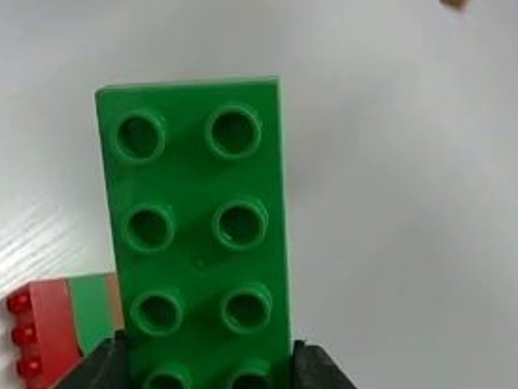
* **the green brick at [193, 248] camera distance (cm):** 13.2
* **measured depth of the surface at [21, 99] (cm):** 40.2
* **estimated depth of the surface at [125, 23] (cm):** 44.9
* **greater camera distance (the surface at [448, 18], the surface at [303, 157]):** surface at [448, 18]
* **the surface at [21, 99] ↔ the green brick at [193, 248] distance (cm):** 29.9
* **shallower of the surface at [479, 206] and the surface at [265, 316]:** surface at [265, 316]
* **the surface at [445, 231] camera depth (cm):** 54.9
